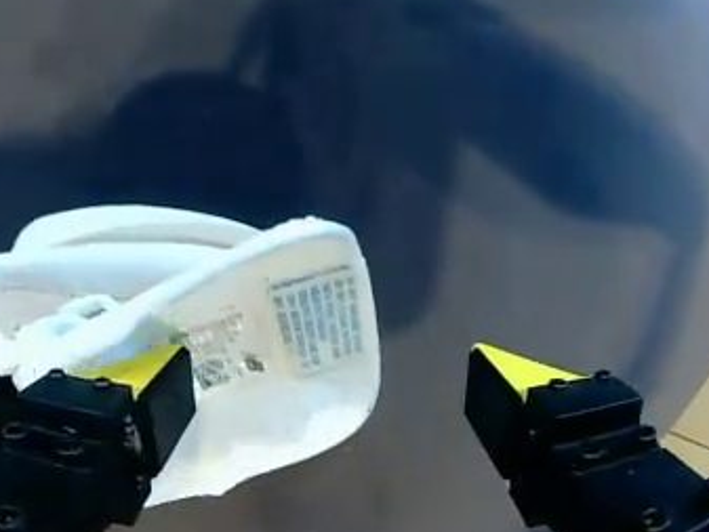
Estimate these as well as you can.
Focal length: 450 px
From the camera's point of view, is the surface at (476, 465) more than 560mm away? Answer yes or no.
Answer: no
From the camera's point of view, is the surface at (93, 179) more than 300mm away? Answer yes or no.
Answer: no
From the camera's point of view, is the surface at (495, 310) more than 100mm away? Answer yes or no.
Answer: yes
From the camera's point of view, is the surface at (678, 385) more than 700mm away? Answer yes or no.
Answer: no
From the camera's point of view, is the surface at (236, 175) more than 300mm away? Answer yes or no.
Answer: no
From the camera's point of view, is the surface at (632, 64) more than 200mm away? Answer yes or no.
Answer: yes
